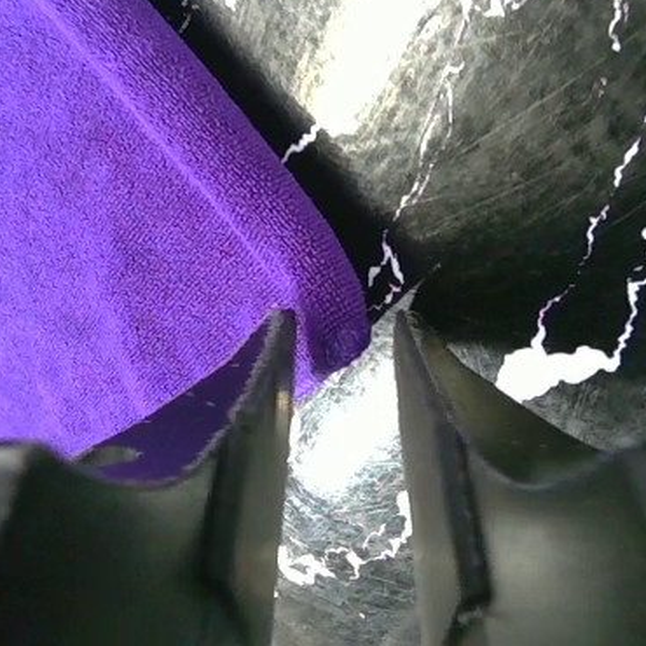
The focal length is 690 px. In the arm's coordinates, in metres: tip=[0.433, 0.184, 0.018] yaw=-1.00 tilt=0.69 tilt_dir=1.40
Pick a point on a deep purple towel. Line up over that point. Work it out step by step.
Deep purple towel: at (35, 205)
Spot straight below the gripper: (342, 323)
Error right in the picture ≈ -0.110 m
Error up in the picture ≈ 0.004 m
Picture right, in the arm's axes = (cos(yaw), sin(yaw)) = (cos(-1.00), sin(-1.00)) = (0.540, -0.841)
Picture up, in the arm's axes = (-sin(yaw), cos(yaw)) = (0.841, 0.540)
Move = error right × picture right + error up × picture up = -0.110 × (0.540, -0.841) + 0.004 × (0.841, 0.540) = (-0.056, 0.095) m
New position = tip + move = (0.433, 0.184) + (-0.056, 0.095) = (0.377, 0.279) m
Length of the move = √((-0.056)² + 0.095²) = 0.110 m
Lined up before moving (within 0.02 m)? 0.110 ≥ 0.02, so no
